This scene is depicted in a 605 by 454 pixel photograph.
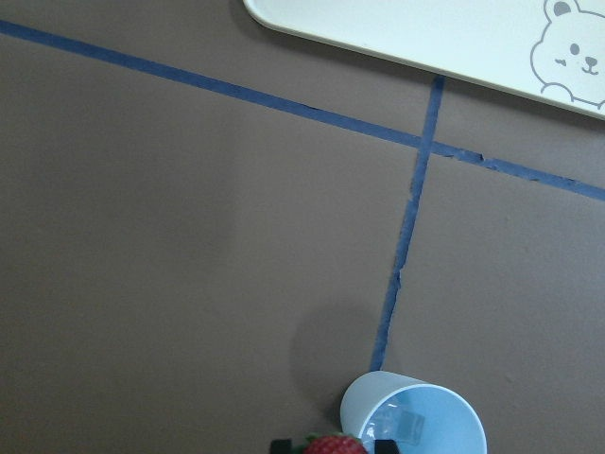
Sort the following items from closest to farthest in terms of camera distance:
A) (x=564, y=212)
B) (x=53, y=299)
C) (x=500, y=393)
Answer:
(x=53, y=299) → (x=500, y=393) → (x=564, y=212)

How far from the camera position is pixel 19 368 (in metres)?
0.296

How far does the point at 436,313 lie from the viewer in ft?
1.111

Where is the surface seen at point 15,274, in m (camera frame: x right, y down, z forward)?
(-0.198, 0.031, 0.302)

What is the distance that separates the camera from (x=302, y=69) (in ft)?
1.126

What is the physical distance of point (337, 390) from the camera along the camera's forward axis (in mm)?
323

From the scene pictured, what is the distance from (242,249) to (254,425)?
0.126 metres

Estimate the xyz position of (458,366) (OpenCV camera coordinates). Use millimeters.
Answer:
(119, 105, 337)

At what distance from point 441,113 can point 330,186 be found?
0.364ft

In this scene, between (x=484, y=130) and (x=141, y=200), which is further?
(x=484, y=130)

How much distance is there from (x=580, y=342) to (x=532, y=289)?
0.192ft

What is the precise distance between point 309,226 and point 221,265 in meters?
0.071

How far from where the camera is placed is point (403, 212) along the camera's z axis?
1.125 feet

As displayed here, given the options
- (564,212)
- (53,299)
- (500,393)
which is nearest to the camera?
(53,299)

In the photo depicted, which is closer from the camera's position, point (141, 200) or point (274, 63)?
point (141, 200)

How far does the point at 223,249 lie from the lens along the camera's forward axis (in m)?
0.323

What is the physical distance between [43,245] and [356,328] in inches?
9.12

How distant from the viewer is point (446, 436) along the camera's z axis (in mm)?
279

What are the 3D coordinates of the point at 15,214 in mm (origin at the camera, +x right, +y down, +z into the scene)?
(-200, -11, 306)

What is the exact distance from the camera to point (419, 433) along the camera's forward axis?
1.002 ft

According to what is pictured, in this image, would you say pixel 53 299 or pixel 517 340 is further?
pixel 517 340

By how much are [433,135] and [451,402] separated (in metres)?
0.201

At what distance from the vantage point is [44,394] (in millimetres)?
297
